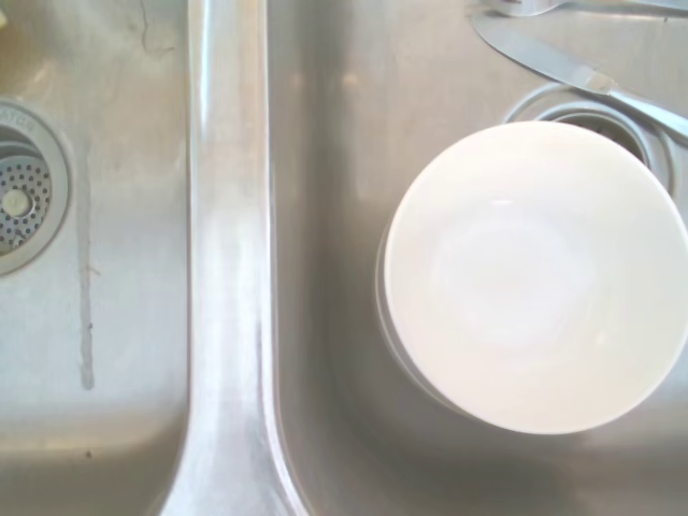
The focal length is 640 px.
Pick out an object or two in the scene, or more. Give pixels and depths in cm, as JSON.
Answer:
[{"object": "white bowl", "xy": [533, 273], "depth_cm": 33.0}, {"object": "knife", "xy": [569, 71], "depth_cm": 42.9}]

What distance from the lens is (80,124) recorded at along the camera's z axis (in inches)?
16.79

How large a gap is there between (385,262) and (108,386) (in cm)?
21.7

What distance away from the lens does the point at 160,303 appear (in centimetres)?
42.0

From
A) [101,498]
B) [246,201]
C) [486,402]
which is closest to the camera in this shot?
[246,201]

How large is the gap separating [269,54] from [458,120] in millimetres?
217

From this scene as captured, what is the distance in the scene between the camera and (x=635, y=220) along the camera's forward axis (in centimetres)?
31.4

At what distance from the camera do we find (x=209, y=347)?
0.22 meters

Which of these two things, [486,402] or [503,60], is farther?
[503,60]

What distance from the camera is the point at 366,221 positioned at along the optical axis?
0.42 m

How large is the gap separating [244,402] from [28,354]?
0.26m

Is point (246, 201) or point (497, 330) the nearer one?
point (246, 201)

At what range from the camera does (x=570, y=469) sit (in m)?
0.41

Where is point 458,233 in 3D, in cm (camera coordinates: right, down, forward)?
(5.4, -1.4, 32.8)

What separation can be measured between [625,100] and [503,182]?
0.16m

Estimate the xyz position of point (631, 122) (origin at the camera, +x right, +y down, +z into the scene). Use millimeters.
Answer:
(183, -92, 427)

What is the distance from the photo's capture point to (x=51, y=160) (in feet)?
1.40

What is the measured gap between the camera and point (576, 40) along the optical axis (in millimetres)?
430
